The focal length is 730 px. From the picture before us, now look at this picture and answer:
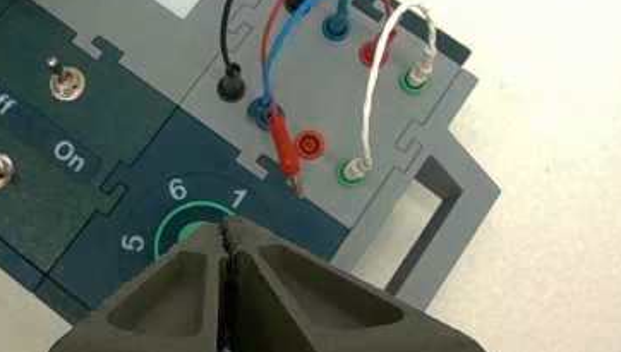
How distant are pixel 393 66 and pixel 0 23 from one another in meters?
0.19

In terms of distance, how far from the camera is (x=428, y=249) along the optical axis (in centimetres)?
35.0

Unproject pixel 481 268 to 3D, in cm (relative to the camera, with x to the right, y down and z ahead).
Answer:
(9.3, 5.1, 44.0)

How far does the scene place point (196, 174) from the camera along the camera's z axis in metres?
0.34

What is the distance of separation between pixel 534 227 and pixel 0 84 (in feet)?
1.01

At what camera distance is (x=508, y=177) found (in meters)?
0.45

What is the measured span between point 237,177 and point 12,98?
11.4cm

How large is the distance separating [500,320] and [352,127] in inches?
6.16

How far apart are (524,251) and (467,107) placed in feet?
0.29

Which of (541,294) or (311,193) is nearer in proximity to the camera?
(311,193)

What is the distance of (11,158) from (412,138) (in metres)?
0.19

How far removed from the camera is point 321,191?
34.5 centimetres

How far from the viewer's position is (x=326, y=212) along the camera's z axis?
343mm

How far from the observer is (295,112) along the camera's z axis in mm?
350

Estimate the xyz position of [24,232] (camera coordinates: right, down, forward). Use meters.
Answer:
(-0.130, 0.026, 0.319)

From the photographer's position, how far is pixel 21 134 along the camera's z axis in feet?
1.07

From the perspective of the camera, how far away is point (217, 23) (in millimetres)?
352

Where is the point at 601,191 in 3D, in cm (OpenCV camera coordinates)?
(16.5, 0.8, 46.1)

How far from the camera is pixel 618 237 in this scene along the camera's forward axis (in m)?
0.46
